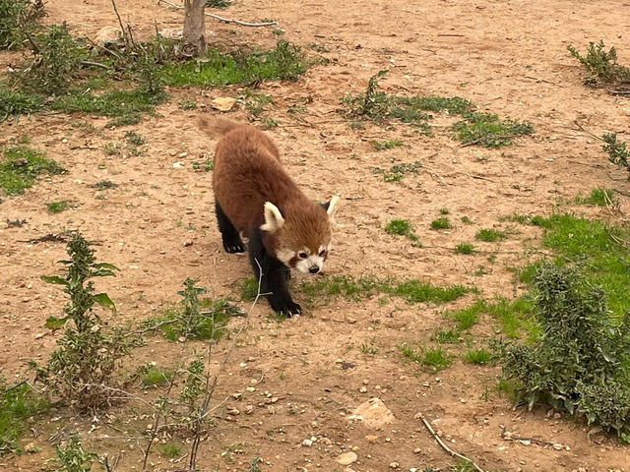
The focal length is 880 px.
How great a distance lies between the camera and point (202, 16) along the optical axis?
38.1 ft

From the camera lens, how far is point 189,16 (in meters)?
11.6

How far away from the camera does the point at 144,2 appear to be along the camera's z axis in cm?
1423

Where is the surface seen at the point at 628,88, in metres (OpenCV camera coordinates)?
(4.10, -1.93, 11.49)

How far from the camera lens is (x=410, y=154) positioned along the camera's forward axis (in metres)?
9.72

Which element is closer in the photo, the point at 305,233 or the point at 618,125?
the point at 305,233

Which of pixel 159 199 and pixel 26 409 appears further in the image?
pixel 159 199

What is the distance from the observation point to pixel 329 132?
402 inches

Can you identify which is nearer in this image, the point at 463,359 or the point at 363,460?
the point at 363,460

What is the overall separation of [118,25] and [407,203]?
20.7ft

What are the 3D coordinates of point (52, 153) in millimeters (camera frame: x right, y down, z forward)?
(-2815, -882, 9422)

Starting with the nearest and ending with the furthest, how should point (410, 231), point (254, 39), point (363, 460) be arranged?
point (363, 460), point (410, 231), point (254, 39)

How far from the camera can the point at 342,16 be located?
46.9 feet

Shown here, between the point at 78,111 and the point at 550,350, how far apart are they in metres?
6.82

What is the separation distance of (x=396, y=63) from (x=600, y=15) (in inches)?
177

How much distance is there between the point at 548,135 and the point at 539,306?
5054 mm

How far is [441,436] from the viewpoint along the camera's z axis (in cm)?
544

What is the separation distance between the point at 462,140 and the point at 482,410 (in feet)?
16.3

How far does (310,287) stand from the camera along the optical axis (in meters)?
7.33

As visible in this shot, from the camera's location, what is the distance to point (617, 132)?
33.7 ft

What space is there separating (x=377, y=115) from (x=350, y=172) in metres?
1.42

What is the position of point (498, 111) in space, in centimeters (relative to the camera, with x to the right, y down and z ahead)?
(226, -153, 1081)

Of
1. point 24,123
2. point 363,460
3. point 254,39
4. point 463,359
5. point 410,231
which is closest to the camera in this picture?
point 363,460
